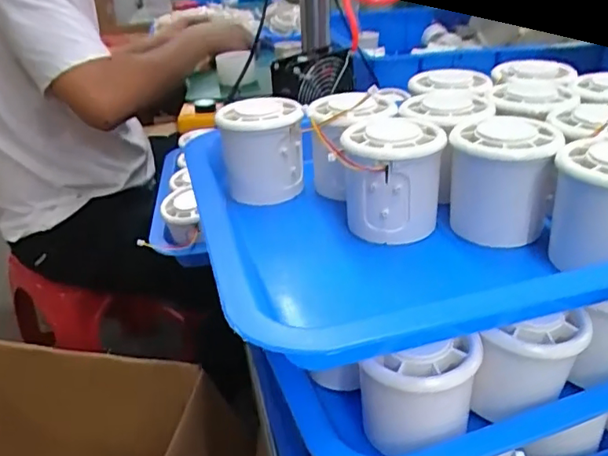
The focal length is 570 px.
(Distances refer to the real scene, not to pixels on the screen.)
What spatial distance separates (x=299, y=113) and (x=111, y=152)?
2.165ft

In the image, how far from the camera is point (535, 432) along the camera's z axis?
248 mm

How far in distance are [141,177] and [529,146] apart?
3.105ft

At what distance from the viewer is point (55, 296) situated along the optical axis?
110.9 cm

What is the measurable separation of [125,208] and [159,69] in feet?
0.827

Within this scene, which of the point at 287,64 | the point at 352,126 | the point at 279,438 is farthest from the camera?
the point at 287,64

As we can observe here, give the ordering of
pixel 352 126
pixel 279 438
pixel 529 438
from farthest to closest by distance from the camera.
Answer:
pixel 352 126 > pixel 279 438 > pixel 529 438

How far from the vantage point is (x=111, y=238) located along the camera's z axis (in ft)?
3.346

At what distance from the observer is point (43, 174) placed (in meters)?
0.950

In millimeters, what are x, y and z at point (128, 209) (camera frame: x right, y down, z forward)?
(-315, -33, 1023)

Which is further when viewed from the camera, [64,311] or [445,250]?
[64,311]

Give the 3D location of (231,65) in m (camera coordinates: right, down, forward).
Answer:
(-0.123, -0.275, 0.968)

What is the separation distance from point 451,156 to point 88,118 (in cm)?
66.5

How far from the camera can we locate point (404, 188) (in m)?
0.306

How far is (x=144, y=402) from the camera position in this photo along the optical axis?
94.2cm

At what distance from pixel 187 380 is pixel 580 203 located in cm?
74.4

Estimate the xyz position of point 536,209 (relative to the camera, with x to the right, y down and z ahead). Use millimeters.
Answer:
(123, -10, 302)

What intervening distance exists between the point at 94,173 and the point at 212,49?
13.32 inches

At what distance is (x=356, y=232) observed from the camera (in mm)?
339

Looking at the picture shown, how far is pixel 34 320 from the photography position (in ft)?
3.942

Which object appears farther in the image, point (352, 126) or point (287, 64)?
point (287, 64)

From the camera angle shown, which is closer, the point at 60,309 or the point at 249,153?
the point at 249,153

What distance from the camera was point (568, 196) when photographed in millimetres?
277
